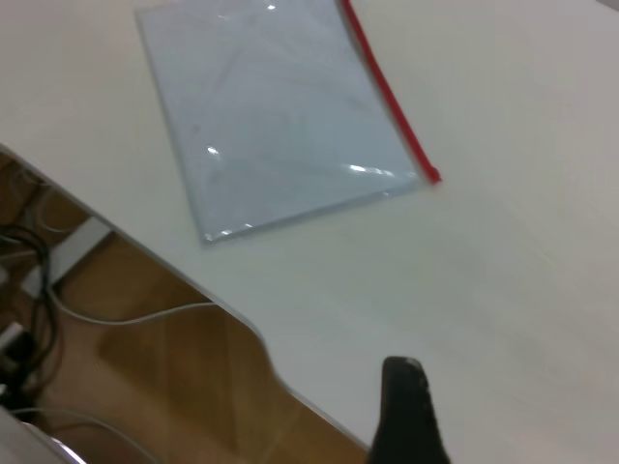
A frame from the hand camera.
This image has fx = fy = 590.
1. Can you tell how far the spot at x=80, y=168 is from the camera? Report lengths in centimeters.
56.2cm
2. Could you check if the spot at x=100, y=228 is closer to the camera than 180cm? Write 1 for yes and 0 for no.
1
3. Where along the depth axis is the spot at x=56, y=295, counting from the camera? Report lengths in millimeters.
1341mm
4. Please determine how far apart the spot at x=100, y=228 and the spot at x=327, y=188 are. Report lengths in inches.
39.2in
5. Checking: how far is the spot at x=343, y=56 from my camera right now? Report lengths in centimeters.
64.2cm
